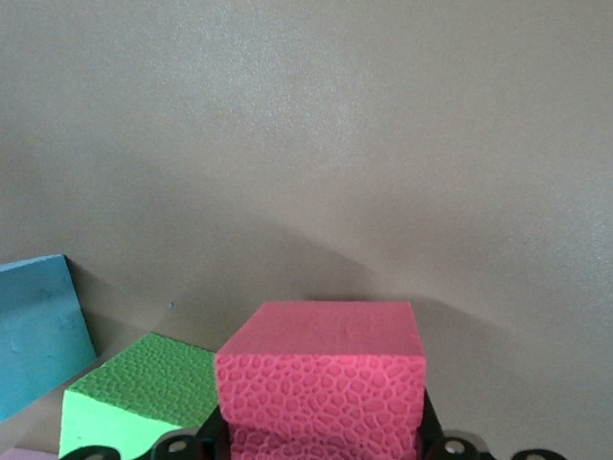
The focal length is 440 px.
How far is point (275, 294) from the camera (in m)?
0.215
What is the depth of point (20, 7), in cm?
19.8
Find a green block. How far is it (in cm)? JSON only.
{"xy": [137, 391], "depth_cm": 18.3}
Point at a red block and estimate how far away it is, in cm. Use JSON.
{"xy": [321, 398], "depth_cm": 12.7}
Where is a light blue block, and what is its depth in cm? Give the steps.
Location: (29, 331)
Endpoints: (43, 256), (43, 395)
Size in the image = 395 - 256 = 139 px
Actual size ≈ 6.5 cm
Depth = focal length × actual size / size in the image = 440 × 6.5 / 139 = 20.6 cm
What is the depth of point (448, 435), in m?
0.121
